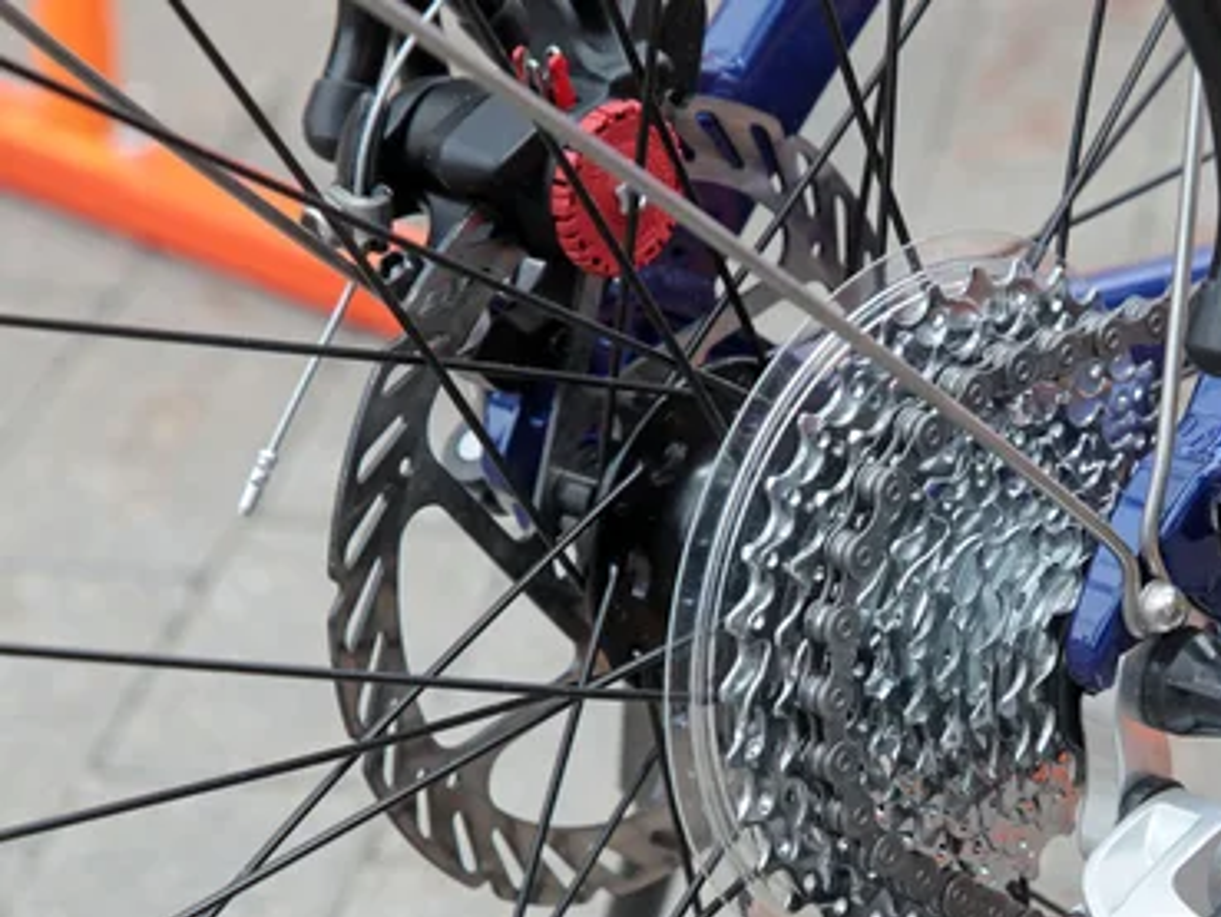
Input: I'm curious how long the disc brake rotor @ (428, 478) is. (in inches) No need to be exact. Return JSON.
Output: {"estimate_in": 6}
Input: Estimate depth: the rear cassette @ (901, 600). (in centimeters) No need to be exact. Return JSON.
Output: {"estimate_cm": 72}
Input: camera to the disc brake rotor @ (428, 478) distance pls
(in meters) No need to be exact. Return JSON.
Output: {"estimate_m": 0.76}
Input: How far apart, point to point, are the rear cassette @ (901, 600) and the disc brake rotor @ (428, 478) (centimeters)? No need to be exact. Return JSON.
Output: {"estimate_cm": 10}
